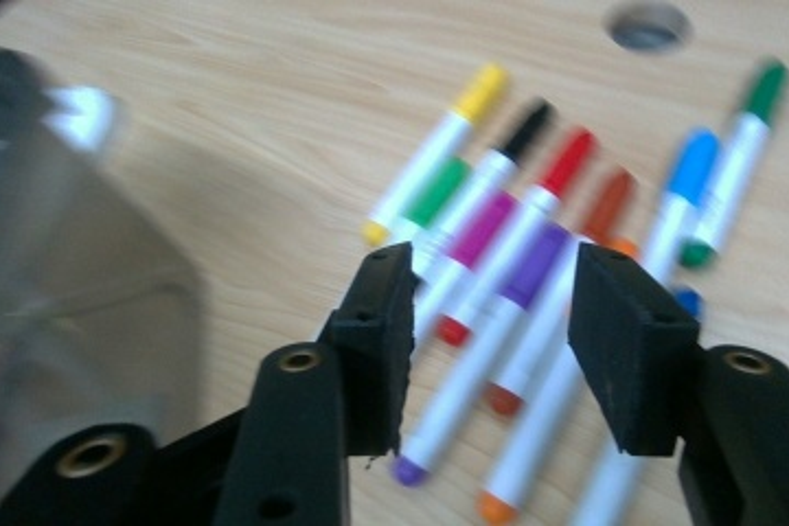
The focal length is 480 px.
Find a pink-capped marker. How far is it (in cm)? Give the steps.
Location: (454, 268)
Edge pixels: (444, 257), (472, 278)
Size in the image = sqrt((472 - 444)**2 + (278 - 257)**2) = 35 px
True size ~ 1.7 cm
Depth = focal length * true size / size in the image = 480 * 1.7 / 35 = 23.3 cm
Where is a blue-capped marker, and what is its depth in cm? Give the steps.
Location: (678, 213)
Edge pixels: (662, 198), (694, 210)
Size in the image = sqrt((694 - 662)**2 + (210 - 198)**2) = 34 px
True size ~ 1.6 cm
Depth = focal length * true size / size in the image = 480 * 1.6 / 34 = 22.6 cm
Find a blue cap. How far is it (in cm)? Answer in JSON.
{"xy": [691, 174], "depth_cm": 23.0}
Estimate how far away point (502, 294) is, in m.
0.217
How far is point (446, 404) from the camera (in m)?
0.201
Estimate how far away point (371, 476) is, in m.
0.204
